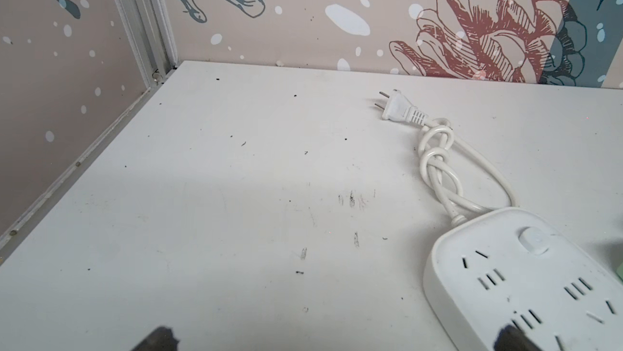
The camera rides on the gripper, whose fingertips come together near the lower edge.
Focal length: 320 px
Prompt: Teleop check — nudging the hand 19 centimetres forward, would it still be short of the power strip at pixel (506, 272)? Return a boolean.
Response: False

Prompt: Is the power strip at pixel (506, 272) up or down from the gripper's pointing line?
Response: The gripper should go down.

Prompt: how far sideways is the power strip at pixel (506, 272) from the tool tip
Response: From here, 10.4 centimetres to the right.

